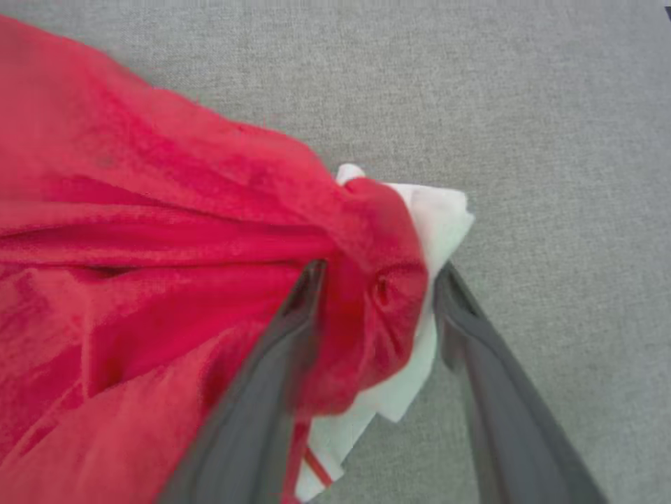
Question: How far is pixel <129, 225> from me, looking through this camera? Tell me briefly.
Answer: About 4.9 inches from the camera.

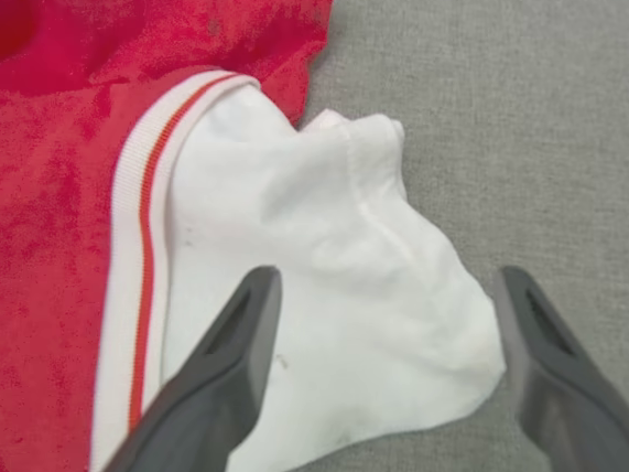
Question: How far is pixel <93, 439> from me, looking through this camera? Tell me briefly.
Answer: About 6.0 inches from the camera.

